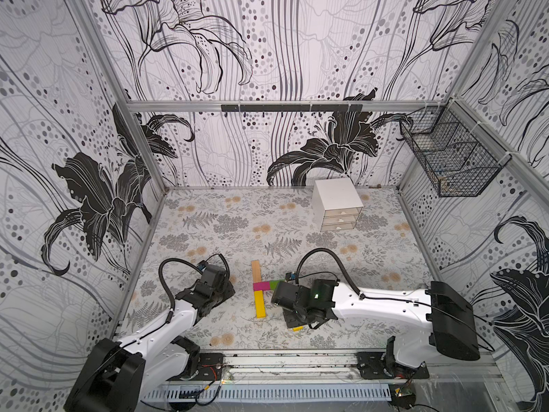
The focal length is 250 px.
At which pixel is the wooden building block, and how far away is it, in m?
(256, 267), 0.956 m
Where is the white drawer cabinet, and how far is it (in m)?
(337, 204), 0.981 m
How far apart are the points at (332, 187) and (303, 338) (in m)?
0.575
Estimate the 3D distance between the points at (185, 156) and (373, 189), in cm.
90.9
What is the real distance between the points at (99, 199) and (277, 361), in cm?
76.2
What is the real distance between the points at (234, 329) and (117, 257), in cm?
50.3
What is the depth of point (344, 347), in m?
0.786
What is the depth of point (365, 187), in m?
1.270
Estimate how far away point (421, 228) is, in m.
1.130
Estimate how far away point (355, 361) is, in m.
0.769
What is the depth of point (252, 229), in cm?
108.3
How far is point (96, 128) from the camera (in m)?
0.798
